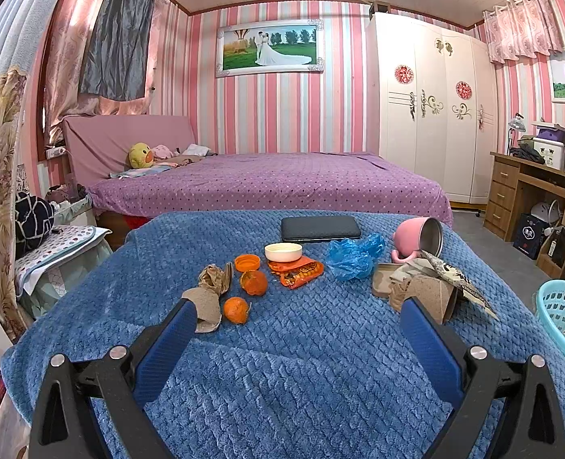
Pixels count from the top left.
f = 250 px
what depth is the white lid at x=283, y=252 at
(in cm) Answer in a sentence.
The white lid at x=283, y=252 lies at roughly 38.6cm from the camera.
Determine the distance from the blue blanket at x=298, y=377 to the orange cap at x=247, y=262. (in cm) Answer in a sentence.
Taking depth into account, the blue blanket at x=298, y=377 and the orange cap at x=247, y=262 are 22.6cm apart.
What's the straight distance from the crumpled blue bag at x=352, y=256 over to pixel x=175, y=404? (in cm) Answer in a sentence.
Going straight from the crumpled blue bag at x=352, y=256 to pixel x=175, y=404 covers 27.3cm.
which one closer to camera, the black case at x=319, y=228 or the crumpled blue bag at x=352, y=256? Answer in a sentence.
In this photo, of the black case at x=319, y=228 and the crumpled blue bag at x=352, y=256, the one closer to the camera is the crumpled blue bag.
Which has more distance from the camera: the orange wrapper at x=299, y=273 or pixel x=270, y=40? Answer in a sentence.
For pixel x=270, y=40 versus the orange wrapper at x=299, y=273, the deeper object is pixel x=270, y=40.
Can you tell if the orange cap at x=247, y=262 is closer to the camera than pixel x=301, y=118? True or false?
true
